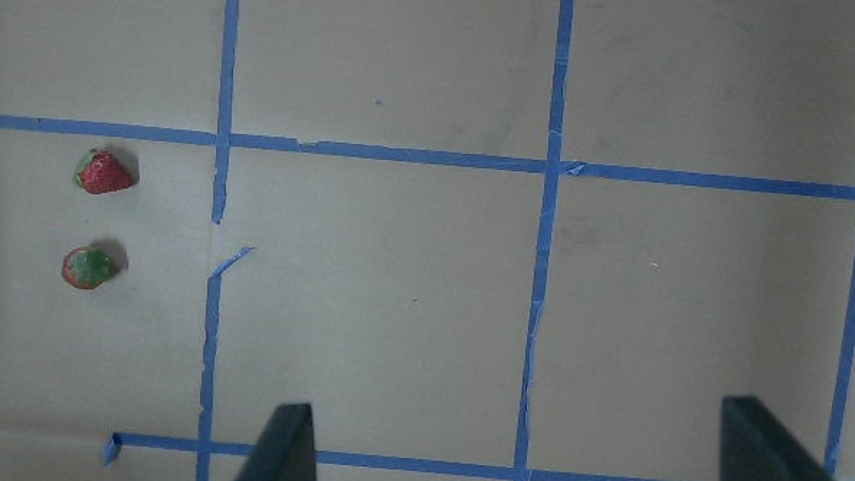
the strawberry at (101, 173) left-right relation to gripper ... left
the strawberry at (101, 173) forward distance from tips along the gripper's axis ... 30.8 cm
